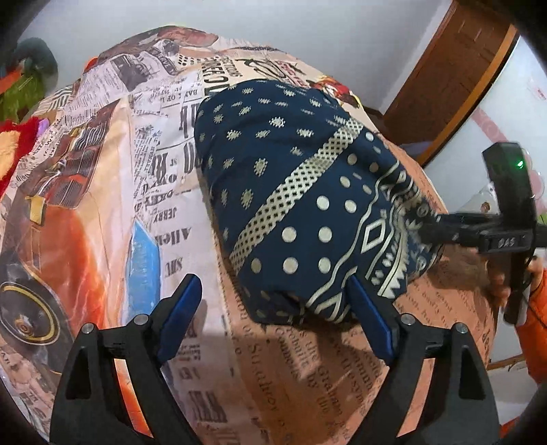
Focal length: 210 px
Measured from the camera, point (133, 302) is 15.8 cm away.
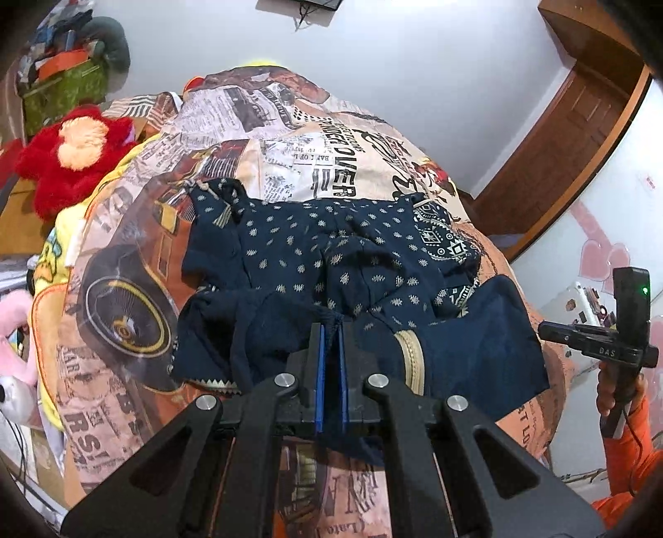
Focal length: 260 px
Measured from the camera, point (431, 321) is 24.5 cm away.
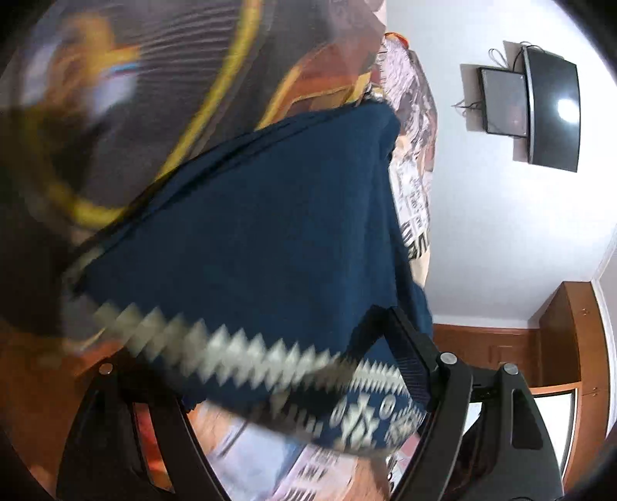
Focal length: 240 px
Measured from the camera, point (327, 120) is 9.7 cm away.
